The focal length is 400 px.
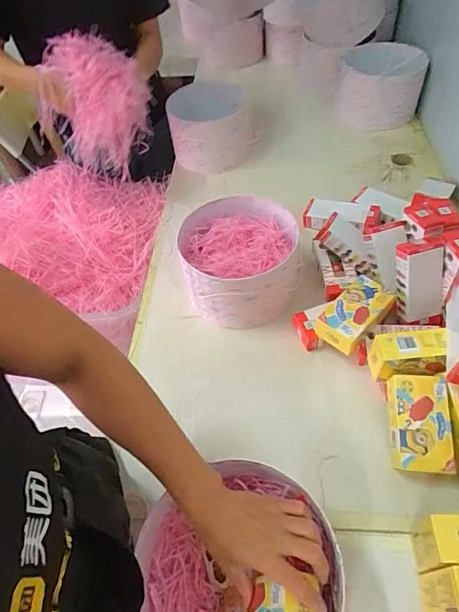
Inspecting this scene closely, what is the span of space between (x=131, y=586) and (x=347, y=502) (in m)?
0.331

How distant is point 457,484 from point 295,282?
1.276 ft

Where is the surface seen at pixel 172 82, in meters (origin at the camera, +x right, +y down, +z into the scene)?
(-0.247, -0.966, 1.736)

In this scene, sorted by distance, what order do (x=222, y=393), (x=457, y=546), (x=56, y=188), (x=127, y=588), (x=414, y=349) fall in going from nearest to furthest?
1. (x=127, y=588)
2. (x=457, y=546)
3. (x=414, y=349)
4. (x=222, y=393)
5. (x=56, y=188)

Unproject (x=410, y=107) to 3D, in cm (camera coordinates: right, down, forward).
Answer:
(52.3, -57.5, 116.2)

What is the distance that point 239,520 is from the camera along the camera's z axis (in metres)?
0.411

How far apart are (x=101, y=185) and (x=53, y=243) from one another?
219 mm

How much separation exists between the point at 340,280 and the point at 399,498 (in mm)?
389

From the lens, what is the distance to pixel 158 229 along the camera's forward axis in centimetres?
101.0

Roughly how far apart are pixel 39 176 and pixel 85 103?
38.9cm

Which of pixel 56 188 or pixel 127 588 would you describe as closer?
pixel 127 588

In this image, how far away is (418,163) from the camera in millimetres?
1094

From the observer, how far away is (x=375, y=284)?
28.16 inches

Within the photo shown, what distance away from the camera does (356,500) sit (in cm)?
57.7

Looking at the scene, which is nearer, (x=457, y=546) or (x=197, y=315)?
(x=457, y=546)

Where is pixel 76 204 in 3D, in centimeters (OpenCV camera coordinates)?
(-41.6, -27.4, 108.7)

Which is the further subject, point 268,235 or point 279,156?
point 279,156

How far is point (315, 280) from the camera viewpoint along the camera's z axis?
853 millimetres

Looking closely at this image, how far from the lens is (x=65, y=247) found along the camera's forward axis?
105.2cm

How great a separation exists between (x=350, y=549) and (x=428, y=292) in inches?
20.70

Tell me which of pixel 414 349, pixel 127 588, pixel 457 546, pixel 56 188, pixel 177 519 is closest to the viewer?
pixel 127 588

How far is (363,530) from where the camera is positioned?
0.554m

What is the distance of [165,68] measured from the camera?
202.7 cm
